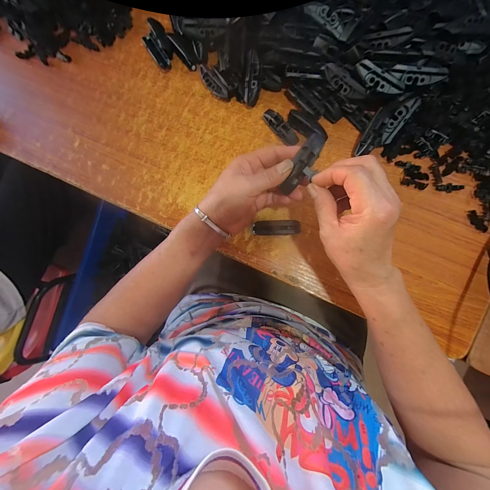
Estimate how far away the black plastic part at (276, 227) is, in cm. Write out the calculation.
Endpoints: (252, 229), (300, 227)
Physical size ≈ 7.6 cm
Size in the image = sqrt((300 - 252)^2 + (229 - 227)^2) = 48 px
Focal length ≈ 220 px
Distance = focal length * physical size / size in the image = 220 * 7.6 / 48 = 34.8 cm
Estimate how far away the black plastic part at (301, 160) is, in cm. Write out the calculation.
Endpoints: (319, 133), (287, 195)
Physical size ≈ 8.1 cm
Size in the image = sqrt((319 - 287)^2 + (195 - 133)^2) = 70 px
Distance = focal length * physical size / size in the image = 220 * 8.1 / 70 = 25.5 cm
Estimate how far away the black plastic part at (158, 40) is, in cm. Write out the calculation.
Endpoints: (147, 17), (170, 69)
Physical size ≈ 9.7 cm
Size in the image = sqrt((170 - 147)^2 + (69 - 17)^2) = 57 px
Distance = focal length * physical size / size in the image = 220 * 9.7 / 57 = 37.4 cm
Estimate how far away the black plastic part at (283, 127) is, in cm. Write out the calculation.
Endpoints: (265, 110), (295, 145)
Physical size ≈ 7.3 cm
Size in the image = sqrt((295 - 265)^2 + (145 - 110)^2) = 46 px
Distance = focal length * physical size / size in the image = 220 * 7.3 / 46 = 34.9 cm
